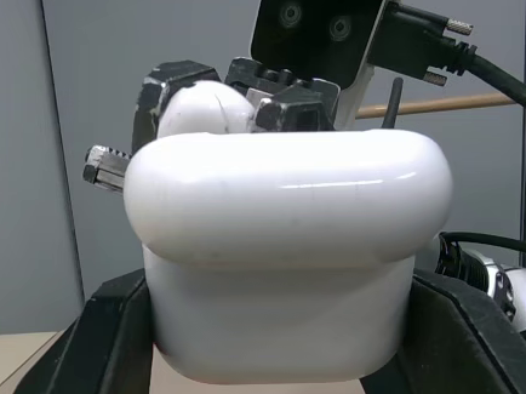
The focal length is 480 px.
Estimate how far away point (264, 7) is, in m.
0.167
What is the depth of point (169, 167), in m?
0.071
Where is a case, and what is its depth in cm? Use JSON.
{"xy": [291, 260], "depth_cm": 7.4}
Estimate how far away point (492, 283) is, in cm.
28.9
